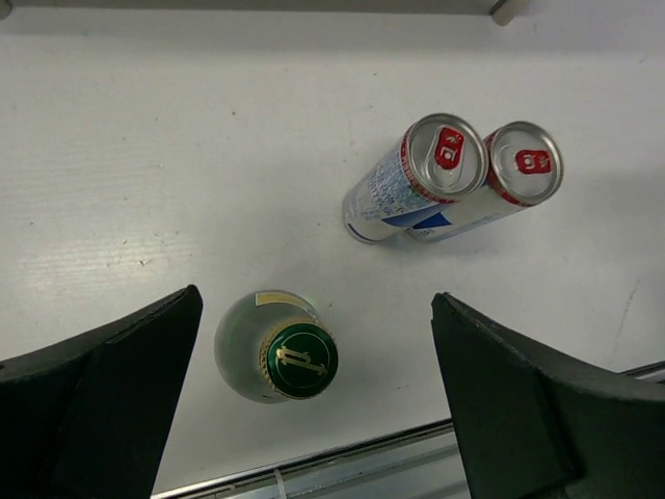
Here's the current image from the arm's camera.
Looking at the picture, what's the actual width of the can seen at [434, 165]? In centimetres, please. 4.5 centimetres
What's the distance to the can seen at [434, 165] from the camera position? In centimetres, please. It's roughly 22.8 centimetres from the lens.
